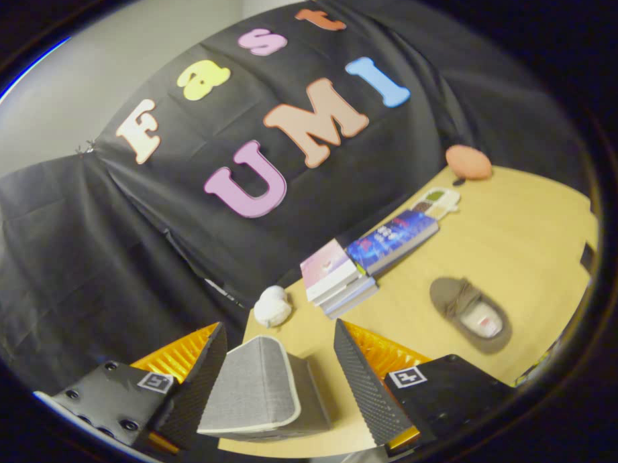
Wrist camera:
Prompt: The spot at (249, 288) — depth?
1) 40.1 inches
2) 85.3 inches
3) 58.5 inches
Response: 1) 40.1 inches

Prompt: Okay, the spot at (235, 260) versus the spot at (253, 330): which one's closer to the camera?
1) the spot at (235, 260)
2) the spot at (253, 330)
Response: 2) the spot at (253, 330)

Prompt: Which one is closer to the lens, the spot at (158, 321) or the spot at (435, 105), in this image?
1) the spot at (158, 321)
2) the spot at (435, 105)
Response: 1) the spot at (158, 321)

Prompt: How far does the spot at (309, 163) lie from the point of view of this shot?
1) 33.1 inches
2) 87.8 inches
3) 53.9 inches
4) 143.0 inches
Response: 1) 33.1 inches

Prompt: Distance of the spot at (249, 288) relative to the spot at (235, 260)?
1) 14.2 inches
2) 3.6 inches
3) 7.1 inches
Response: 3) 7.1 inches

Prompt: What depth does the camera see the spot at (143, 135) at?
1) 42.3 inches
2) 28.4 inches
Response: 2) 28.4 inches

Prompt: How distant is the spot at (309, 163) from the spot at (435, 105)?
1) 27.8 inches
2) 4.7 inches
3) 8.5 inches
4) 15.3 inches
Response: 1) 27.8 inches

